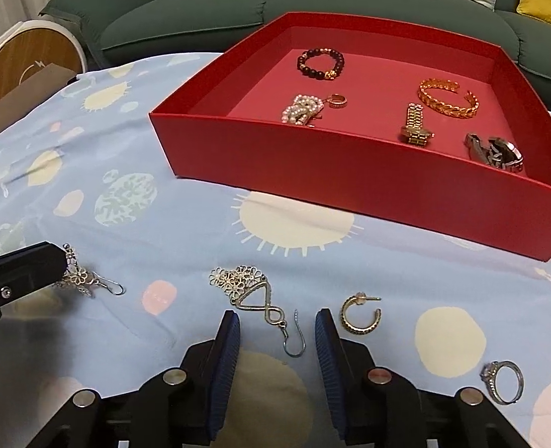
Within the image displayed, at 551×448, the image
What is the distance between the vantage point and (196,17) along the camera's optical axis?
0.78 m

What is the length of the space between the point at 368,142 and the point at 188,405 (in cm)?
11.5

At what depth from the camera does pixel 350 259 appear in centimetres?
13.9

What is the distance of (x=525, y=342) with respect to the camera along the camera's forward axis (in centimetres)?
10.1

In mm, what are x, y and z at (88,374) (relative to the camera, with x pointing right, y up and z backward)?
(-90, -71, -116)

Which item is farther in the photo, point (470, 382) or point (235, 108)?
point (235, 108)

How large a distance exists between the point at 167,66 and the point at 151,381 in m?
0.38

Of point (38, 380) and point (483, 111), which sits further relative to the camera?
point (483, 111)

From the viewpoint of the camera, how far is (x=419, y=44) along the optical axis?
0.857 ft

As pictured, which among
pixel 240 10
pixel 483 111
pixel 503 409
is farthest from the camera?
pixel 240 10

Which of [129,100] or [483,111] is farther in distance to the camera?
[129,100]

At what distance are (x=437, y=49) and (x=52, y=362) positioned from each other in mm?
410

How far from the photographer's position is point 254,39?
0.784 feet

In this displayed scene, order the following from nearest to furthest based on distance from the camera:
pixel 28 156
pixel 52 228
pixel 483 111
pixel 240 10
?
1. pixel 52 228
2. pixel 483 111
3. pixel 28 156
4. pixel 240 10

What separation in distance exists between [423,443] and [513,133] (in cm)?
25.2

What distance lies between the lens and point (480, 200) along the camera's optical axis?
11.8 cm

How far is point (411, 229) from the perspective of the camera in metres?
0.15

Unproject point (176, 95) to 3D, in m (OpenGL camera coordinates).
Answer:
(-0.061, 0.080, -0.173)

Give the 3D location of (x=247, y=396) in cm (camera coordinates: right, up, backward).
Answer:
(-1.1, -6.7, -10.8)

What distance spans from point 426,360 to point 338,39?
1.051ft

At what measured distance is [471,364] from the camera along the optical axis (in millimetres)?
102

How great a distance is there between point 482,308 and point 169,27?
1068mm

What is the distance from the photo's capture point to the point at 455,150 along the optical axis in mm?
187
